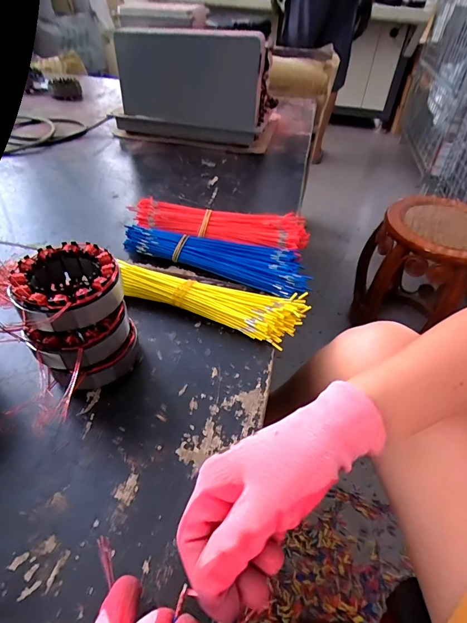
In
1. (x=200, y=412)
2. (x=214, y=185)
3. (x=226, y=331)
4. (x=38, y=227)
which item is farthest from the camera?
(x=214, y=185)

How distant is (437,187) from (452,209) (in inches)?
22.25

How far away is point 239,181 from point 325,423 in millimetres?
571

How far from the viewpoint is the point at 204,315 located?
1.386ft

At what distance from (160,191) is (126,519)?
539mm

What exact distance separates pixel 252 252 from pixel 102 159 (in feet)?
1.489

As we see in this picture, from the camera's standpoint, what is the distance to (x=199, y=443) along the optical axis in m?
0.321

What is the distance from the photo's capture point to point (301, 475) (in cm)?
20.4

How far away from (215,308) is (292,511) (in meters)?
0.249

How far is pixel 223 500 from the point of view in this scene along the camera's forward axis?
0.215 meters

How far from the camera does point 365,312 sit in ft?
4.139

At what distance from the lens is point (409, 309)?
133.3cm

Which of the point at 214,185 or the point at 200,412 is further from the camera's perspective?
the point at 214,185

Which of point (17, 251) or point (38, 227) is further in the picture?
point (38, 227)

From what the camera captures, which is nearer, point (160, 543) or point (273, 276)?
point (160, 543)

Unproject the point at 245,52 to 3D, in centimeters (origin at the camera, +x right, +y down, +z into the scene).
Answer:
(2.2, -48.6, 69.1)

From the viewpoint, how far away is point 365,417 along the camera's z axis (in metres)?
0.228

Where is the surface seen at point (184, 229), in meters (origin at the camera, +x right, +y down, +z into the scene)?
(-0.069, -0.117, 0.524)

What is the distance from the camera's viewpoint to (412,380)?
0.258 meters

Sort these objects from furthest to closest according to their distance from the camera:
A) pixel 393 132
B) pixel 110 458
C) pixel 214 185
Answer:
pixel 393 132
pixel 214 185
pixel 110 458

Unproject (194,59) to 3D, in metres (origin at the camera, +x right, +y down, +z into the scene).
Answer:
(-0.079, -0.503, 0.737)

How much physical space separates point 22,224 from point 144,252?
0.211 m

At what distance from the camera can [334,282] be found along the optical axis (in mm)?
1329
